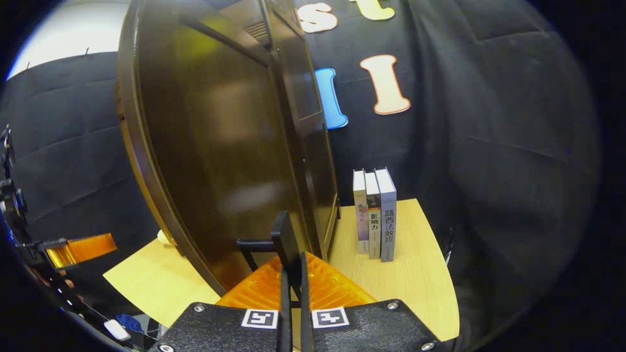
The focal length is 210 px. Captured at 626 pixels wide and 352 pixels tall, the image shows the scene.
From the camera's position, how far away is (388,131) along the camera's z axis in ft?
2.52

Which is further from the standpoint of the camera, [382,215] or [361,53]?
[361,53]

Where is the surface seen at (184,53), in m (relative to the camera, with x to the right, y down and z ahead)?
(-0.083, -0.090, 0.091)

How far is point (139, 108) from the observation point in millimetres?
66

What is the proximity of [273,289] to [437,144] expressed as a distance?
2.727ft

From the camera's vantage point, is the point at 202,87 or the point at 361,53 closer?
the point at 202,87

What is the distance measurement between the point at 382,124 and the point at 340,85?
9.81 inches

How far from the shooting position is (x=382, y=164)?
815 millimetres

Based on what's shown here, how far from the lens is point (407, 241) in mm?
493

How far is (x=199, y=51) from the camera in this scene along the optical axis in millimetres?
107

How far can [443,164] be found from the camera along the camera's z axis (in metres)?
0.71

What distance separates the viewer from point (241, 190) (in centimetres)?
16.1

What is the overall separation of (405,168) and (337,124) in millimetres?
350

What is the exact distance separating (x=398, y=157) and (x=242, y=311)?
0.83 metres

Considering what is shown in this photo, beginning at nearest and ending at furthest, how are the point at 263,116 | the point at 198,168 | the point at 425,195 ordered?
the point at 198,168 < the point at 263,116 < the point at 425,195

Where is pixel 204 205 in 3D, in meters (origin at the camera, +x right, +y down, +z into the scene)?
(-0.067, 0.022, 0.113)

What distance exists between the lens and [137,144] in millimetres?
71

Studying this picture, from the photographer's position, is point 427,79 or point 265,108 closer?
point 265,108

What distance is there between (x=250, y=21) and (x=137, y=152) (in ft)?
1.13

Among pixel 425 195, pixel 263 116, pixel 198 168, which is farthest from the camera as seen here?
pixel 425 195

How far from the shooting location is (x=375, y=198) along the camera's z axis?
392mm

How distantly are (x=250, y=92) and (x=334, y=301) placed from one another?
0.22 meters

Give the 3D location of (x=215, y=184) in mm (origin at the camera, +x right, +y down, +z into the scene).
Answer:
(-66, 8, 129)
